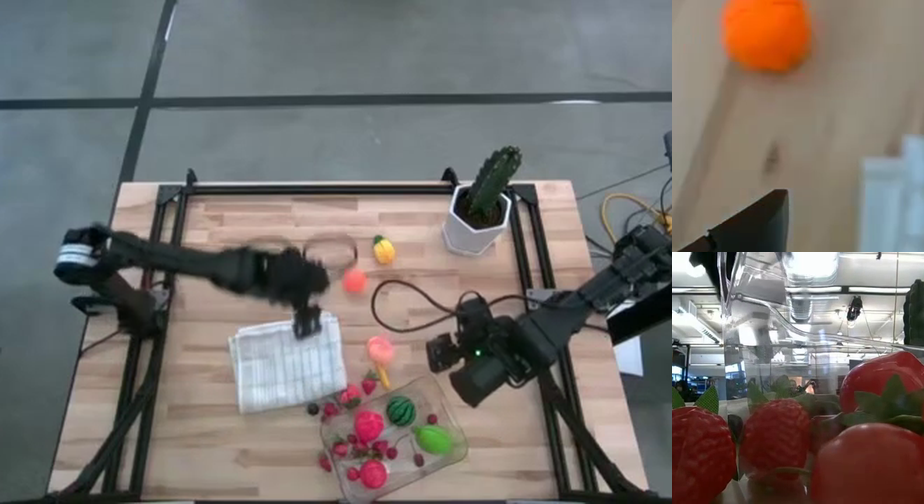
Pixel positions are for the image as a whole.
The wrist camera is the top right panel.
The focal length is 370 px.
Please tell me whether point (873, 10) or the orange fruit near (765, 26) is farther from the camera.
=> That would be point (873, 10).
What's the camera's distance to point (698, 142) in mm?
=> Point (698, 142) sits about 233 millimeters away.
Find the distance between point (849, 217) and the orange fruit near (765, 26). In mm, please.
=> That's roughly 118 millimeters.
depth from camera for point (849, 217)
In mm, please.
=> Roughly 210 millimeters from the viewpoint.
What's the z-distance of point (897, 130) from the camera in mm?
=> Maybe 216 millimeters.
Would point (751, 207) be farther from the viewpoint than point (864, 237)? Yes or no?
=> No.
